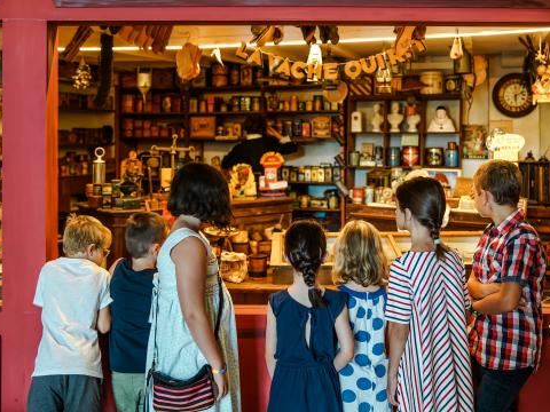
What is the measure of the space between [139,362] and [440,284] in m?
1.30

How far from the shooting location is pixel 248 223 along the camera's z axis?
7.88 meters

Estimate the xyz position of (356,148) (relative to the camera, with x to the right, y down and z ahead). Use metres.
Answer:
(1.14, -0.81, 10.30)

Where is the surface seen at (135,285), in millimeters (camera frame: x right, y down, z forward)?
(-578, 331, 3104)

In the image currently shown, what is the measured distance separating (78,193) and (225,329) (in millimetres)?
8336

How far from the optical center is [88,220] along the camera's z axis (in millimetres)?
3302

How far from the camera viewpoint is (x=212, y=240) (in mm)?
6125

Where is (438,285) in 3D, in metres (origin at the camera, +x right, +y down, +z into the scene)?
(0.60, 0.29, 2.70)

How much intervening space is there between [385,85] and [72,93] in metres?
5.36

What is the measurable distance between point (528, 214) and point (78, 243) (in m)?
6.58

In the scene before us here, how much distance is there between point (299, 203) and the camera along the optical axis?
1045cm

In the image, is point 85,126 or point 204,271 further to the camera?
point 85,126

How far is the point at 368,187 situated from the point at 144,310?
250 inches

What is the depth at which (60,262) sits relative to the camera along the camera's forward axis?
3.19 m

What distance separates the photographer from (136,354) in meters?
3.12

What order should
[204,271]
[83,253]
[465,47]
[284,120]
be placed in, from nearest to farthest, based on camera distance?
1. [204,271]
2. [83,253]
3. [465,47]
4. [284,120]

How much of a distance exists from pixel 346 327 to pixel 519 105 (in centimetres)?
730

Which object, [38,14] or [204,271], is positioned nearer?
[204,271]

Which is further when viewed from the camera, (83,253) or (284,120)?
(284,120)

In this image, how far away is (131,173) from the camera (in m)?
8.12

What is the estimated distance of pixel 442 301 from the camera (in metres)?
2.72

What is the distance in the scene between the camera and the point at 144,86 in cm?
889

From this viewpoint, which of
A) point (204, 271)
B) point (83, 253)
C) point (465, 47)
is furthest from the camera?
point (465, 47)
